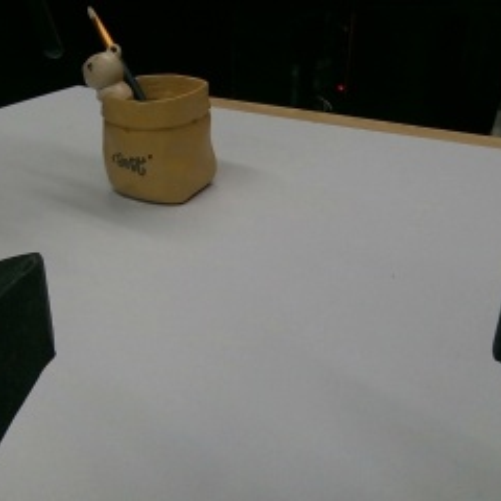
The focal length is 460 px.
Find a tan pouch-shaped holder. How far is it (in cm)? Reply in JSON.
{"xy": [159, 159], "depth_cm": 31.2}
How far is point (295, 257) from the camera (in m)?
0.264
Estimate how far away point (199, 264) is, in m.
0.265
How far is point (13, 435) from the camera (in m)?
0.173
